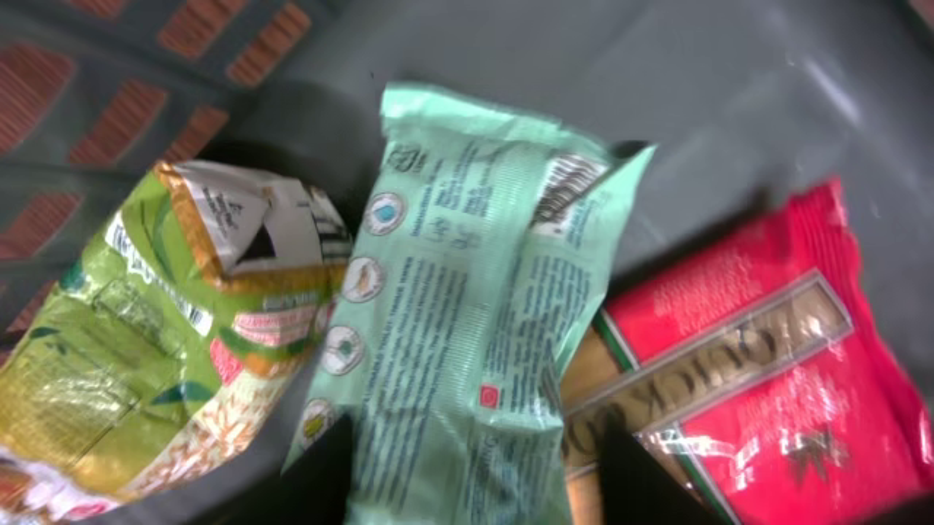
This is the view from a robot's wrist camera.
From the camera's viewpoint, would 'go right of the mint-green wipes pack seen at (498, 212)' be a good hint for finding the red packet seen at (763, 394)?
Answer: yes
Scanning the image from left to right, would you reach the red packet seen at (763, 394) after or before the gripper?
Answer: after
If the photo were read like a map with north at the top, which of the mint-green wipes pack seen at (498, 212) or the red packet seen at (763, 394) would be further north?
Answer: the mint-green wipes pack
